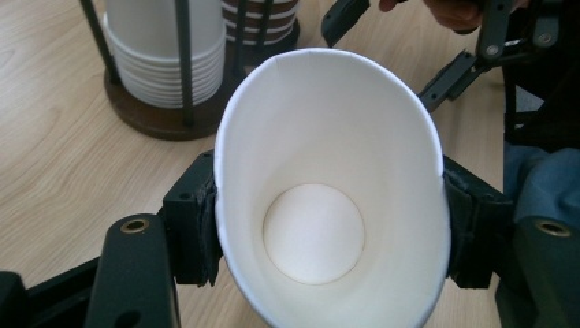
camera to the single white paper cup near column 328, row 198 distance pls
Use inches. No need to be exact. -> Around 6 inches
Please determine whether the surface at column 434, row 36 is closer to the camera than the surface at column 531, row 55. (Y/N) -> N
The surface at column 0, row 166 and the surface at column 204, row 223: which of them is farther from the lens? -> The surface at column 0, row 166
